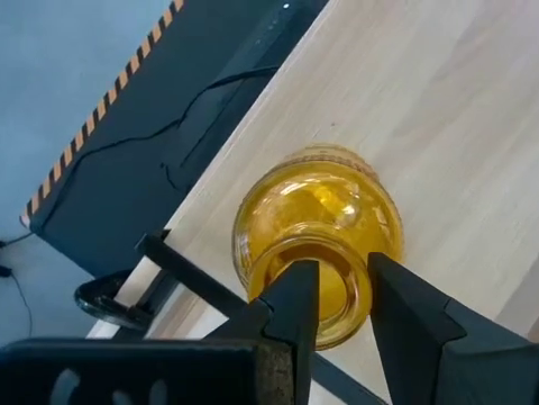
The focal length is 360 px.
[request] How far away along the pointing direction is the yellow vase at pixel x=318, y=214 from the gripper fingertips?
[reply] 1.0 cm.
